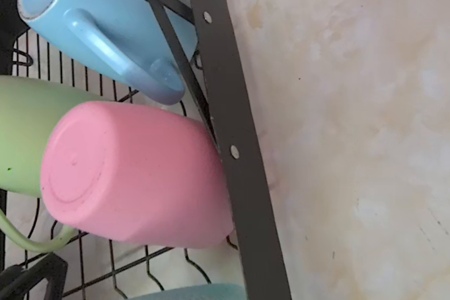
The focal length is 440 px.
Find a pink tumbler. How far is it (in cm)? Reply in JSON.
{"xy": [129, 170], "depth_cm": 21.5}
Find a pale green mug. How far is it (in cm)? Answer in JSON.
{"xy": [6, 110], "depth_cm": 28.3}
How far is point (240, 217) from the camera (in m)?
0.24
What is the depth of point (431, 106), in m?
0.27
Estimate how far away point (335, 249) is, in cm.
27.4
